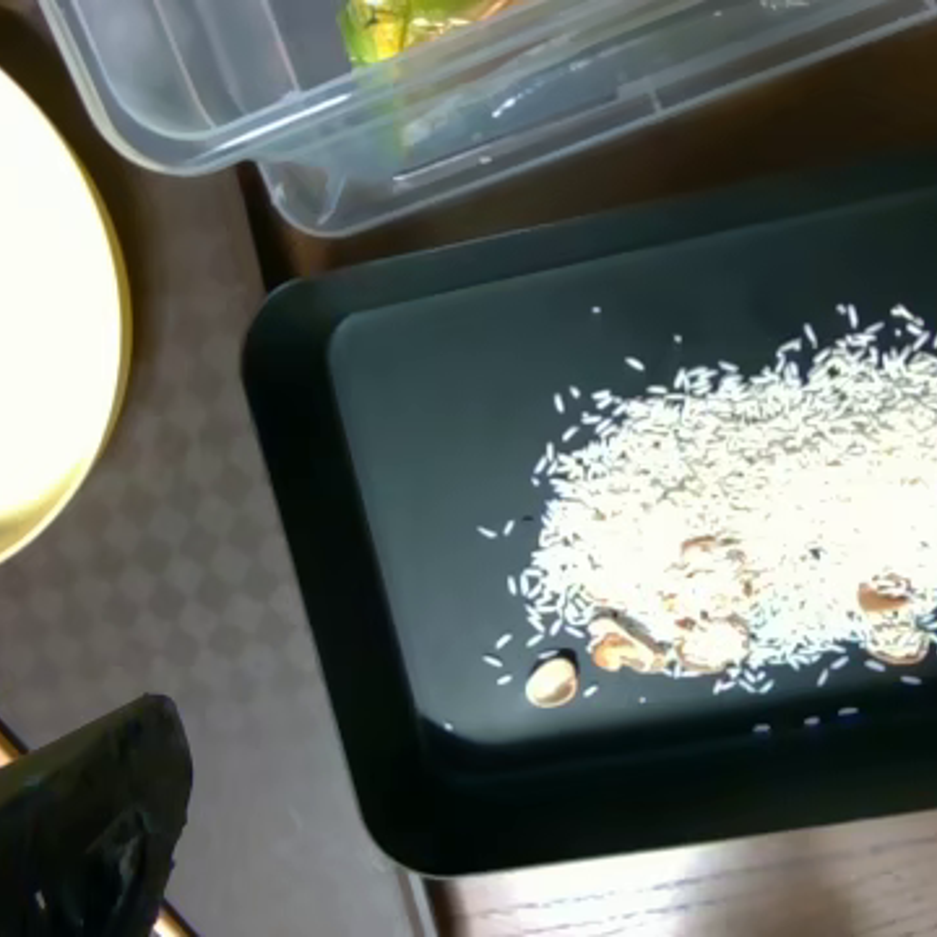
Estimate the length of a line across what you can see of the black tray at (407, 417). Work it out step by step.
True size ≈ 19.4 cm
Edge pixels: (724, 193), (858, 817)
Apparent size = √((858 - 724)² + (817 - 193)²) = 638 px
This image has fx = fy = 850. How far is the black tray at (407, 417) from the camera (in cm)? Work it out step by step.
Depth = focal length × true size / apparent size = 850 × 19.4 / 638 = 25.8 cm
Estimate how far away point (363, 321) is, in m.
0.27
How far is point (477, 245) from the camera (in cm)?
23.8
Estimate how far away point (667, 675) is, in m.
0.28
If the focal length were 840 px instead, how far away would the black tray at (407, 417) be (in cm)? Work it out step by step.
Depth = focal length × true size / apparent size = 840 × 19.4 / 638 = 25.5 cm
